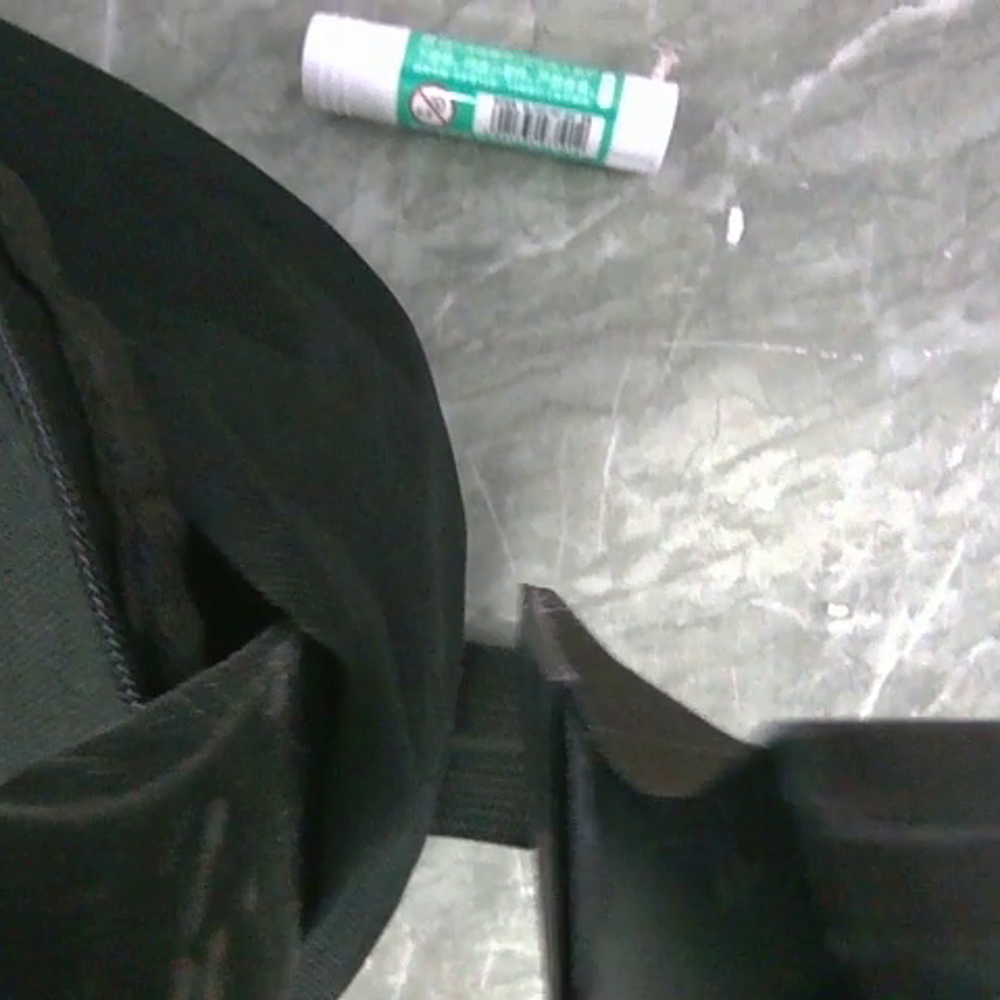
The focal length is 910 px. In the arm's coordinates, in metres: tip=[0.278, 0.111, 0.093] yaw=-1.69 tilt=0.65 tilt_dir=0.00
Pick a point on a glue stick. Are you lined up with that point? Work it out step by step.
Glue stick: pixel (390, 73)
Going straight down, the gripper lands at: (479, 492)
Error right in the image: about -0.017 m
Error up in the image: about 0.096 m
Image right, in the arm's axes = (cos(yaw), sin(yaw)) = (cos(-1.69), sin(-1.69)) = (-0.119, -0.993)
Image up, in the arm's axes = (-sin(yaw), cos(yaw)) = (0.993, -0.119)
Move = error right * image right + error up * image up = -0.017 * (-0.119, -0.993) + 0.096 * (0.993, -0.119) = (0.097, 0.005) m
Target = tip + move = (0.278, 0.111) + (0.097, 0.005) = (0.375, 0.116) m
Length of the move = sqrt(0.097^2 + 0.005^2) = 0.097 m
Lined up (within 0.02 m)? 0.097 >= 0.02, so no
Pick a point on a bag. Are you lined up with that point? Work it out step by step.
Bag: pixel (21, 542)
Going straight down, the gripper lands at: (479, 492)
Error right in the image: about -0.088 m
Error up in the image: about 0.001 m
Image right, in the arm's axes = (cos(yaw), sin(yaw)) = (cos(-1.69), sin(-1.69)) = (-0.119, -0.993)
Image up, in the arm's axes = (-sin(yaw), cos(yaw)) = (0.993, -0.119)
Move = error right * image right + error up * image up = -0.088 * (-0.119, -0.993) + 0.001 * (0.993, -0.119) = (0.011, 0.087) m
Target = tip + move = (0.278, 0.111) + (0.011, 0.087) = (0.289, 0.198) m
Length of the move = sqrt(0.011^2 + 0.087^2) = 0.088 m
Lined up (within 0.02 m)? 0.088 >= 0.02, so no
